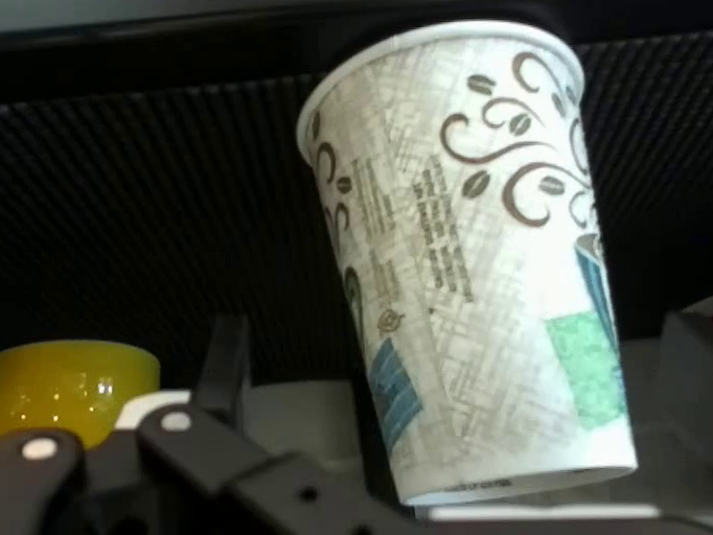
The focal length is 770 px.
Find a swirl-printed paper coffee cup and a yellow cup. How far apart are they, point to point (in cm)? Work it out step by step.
Swirl-printed paper coffee cup: at (440, 121), depth ≈ 18.8 cm
Yellow cup: at (60, 382), depth ≈ 37.3 cm
Gap across the image ≈ 18.2 cm
Depth gap = 37.3 − 18.8 = 18.5 cm
Distance = √(gap across the image² + depth gap²) = √(18.2² + 18.5²) = 26.0 cm
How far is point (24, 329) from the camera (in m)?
0.358
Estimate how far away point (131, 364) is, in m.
0.388
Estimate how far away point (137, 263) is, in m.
0.310
